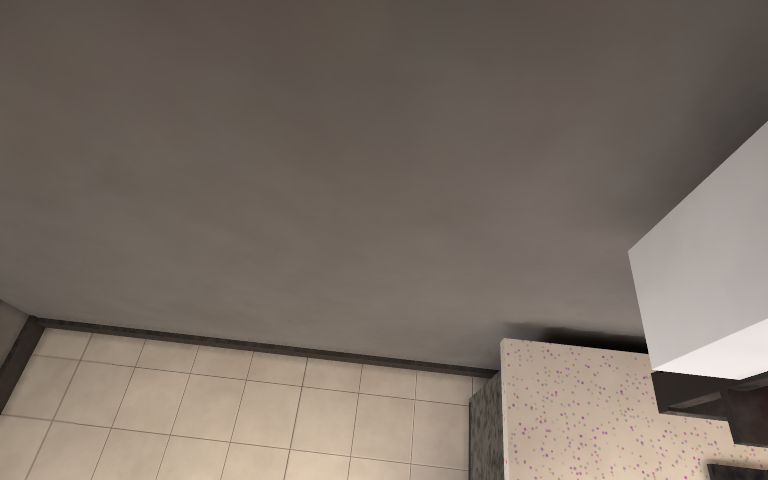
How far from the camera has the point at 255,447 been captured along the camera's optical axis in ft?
7.755

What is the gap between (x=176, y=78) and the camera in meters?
0.905

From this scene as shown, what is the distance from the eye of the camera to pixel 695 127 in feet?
2.865

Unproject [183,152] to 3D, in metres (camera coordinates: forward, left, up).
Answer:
(1.111, 0.511, 0.223)

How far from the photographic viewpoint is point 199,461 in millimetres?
2320

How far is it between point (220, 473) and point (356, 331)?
1.061 m

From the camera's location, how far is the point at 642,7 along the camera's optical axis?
683mm

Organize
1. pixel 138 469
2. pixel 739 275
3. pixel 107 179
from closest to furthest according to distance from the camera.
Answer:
pixel 739 275
pixel 107 179
pixel 138 469

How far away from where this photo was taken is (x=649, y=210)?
3.661ft

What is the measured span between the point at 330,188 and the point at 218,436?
6.147ft

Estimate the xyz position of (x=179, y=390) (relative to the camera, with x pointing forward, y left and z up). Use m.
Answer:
(2.498, 1.172, -0.863)

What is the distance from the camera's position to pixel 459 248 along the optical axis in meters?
1.380

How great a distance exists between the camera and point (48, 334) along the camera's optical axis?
2633mm

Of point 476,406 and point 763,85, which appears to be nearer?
point 763,85

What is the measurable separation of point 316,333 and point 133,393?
45.44 inches

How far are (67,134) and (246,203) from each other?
0.462 m

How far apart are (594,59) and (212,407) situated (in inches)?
98.38

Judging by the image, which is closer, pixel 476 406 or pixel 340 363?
pixel 476 406

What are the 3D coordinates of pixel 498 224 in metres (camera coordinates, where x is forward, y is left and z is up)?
(1.242, -0.326, 0.044)

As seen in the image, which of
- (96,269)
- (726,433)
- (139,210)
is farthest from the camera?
(96,269)

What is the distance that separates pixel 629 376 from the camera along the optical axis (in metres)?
1.691

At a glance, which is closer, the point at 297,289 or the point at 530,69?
the point at 530,69

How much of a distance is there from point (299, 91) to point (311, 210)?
17.38 inches
